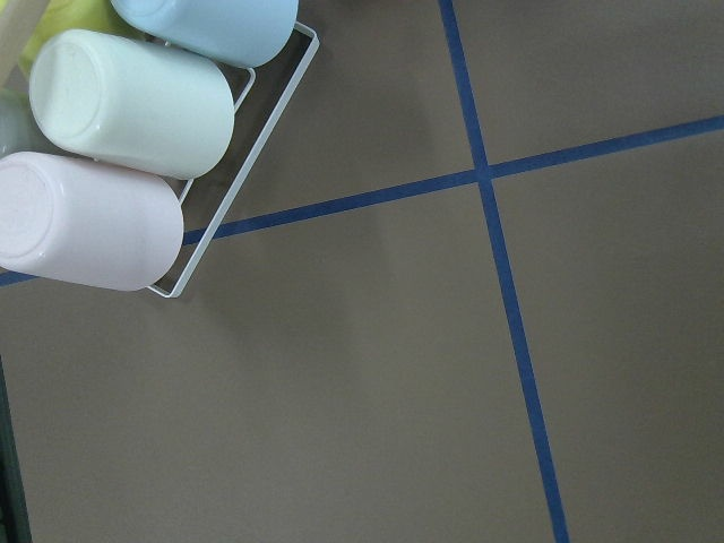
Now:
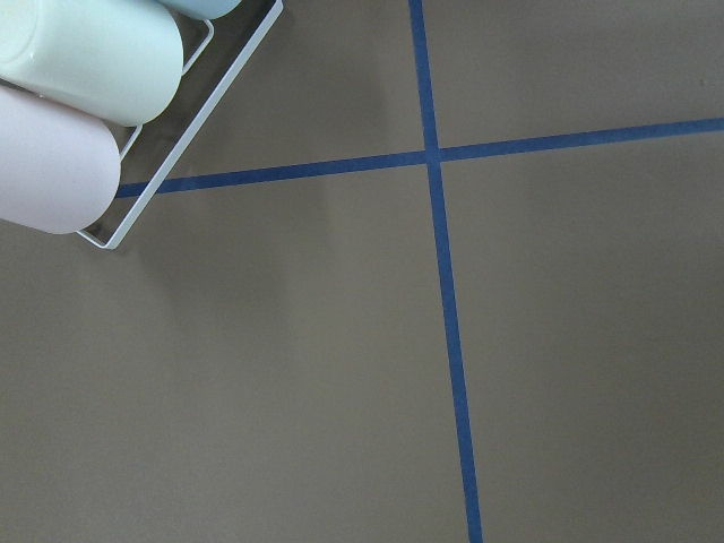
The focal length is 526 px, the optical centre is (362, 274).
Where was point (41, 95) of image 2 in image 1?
[101, 160]
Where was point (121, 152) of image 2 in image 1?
[179, 204]
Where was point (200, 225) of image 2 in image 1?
[258, 266]
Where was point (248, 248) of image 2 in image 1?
[307, 284]
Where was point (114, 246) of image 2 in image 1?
[178, 293]
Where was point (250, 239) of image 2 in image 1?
[308, 274]
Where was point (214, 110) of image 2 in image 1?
[261, 152]
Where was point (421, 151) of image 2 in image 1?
[471, 169]
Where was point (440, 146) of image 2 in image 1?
[489, 163]
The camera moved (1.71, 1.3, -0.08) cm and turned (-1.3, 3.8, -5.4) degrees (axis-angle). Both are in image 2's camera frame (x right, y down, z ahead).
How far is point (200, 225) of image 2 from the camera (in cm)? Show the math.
Same point in image 1: (258, 266)
Lens distortion: small
With the camera's turn undone = (258, 266) rotated by (1.3, -3.8, 5.4) degrees = (223, 242)
Disparity in x = 223 - 200 = 23 px
Pixels from centre = 223 - 362 = -139 px
Depth = (focal length * move right - pixels from centre * move ahead) / disparity = (526 * 1.71 - (-139) * (-0.08)) / 23 = (899.46 - 11.12) / 23 = 888.34 / 23 = 38.6 cm
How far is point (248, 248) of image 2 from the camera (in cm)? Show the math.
Same point in image 1: (307, 284)
Lens distortion: small
With the camera's turn undone = (307, 284) rotated by (1.3, -3.8, 5.4) degrees = (271, 265)
Disparity in x = 271 - 248 = 23 px
Pixels from centre = 271 - 362 = -91 px
Depth = (focal length * move right - pixels from centre * move ahead) / disparity = (526 * 1.71 - (-91) * (-0.08)) / 23 = (899.46 - 7.28) / 23 = 892.18 / 23 = 38.8 cm
